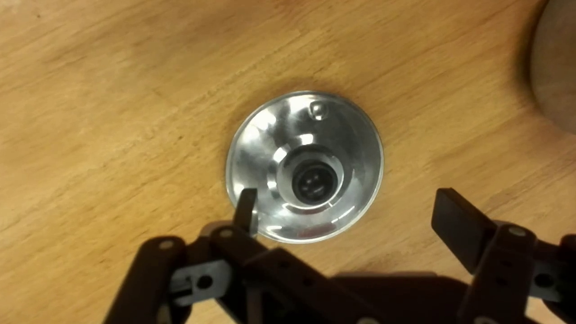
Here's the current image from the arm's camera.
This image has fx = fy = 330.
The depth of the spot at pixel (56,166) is 18.2 cm.
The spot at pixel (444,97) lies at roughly 20.5 cm from the camera.
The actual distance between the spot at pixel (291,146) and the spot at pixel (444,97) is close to 10.3 cm.
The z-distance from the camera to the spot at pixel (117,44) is 16.7 cm.
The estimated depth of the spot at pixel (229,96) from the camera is 18.4 cm.
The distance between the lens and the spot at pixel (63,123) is 17.5 cm.
